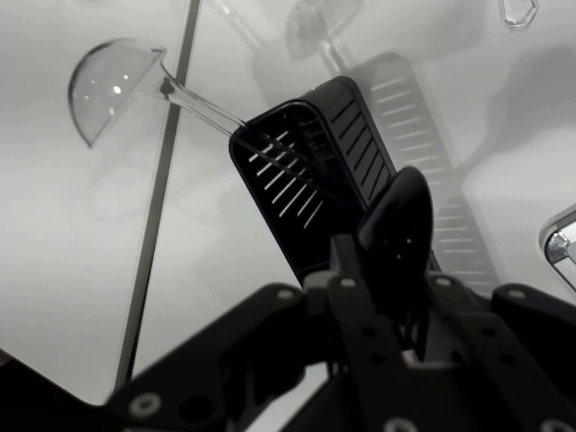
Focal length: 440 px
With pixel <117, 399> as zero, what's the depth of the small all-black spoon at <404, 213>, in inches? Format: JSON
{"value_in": 2.7}
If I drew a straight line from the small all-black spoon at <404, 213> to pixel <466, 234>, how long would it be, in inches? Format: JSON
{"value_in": 8.7}
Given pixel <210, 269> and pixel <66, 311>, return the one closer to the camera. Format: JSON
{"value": "pixel <210, 269>"}
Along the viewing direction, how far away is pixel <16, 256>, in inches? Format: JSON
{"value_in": 22.6}
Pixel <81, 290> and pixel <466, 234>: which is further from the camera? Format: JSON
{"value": "pixel <81, 290>"}
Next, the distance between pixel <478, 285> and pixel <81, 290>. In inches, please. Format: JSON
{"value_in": 18.2}
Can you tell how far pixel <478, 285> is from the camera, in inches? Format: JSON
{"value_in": 14.2}
